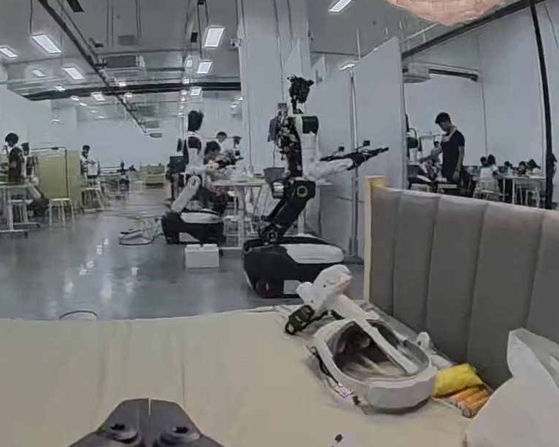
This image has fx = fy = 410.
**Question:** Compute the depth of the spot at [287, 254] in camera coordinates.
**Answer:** 2.77 meters

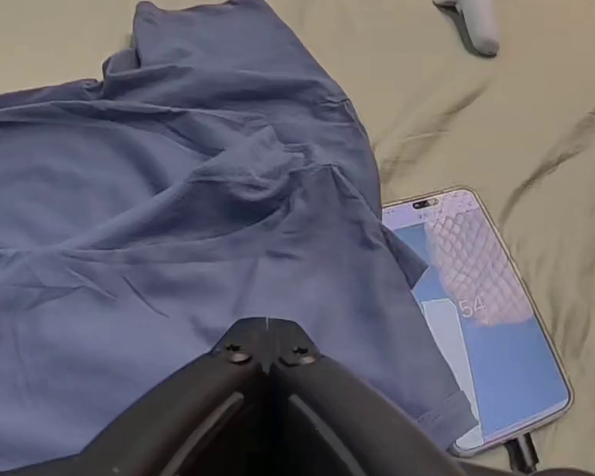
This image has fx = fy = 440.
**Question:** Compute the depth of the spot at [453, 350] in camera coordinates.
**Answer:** 0.22 meters

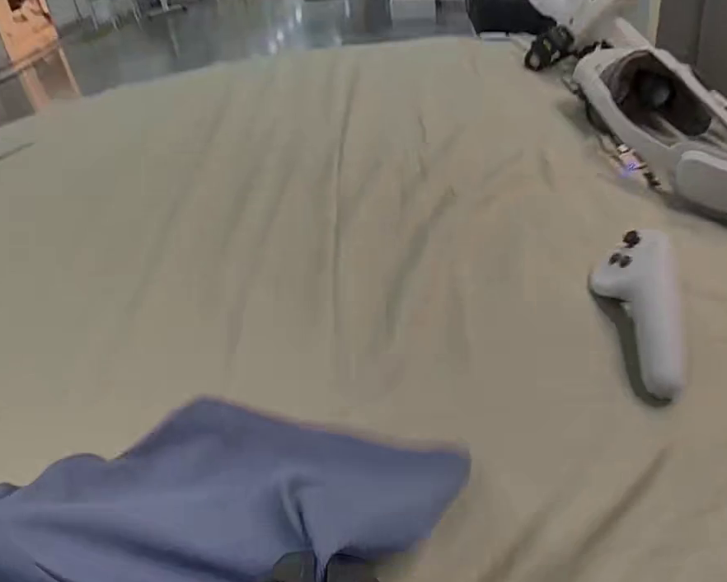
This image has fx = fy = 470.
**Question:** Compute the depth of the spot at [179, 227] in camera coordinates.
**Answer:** 0.41 meters

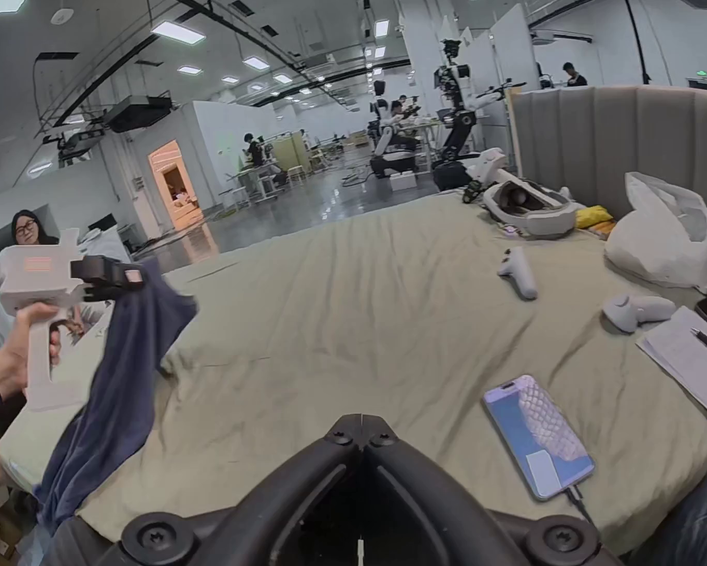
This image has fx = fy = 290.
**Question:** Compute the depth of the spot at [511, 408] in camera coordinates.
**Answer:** 0.28 meters

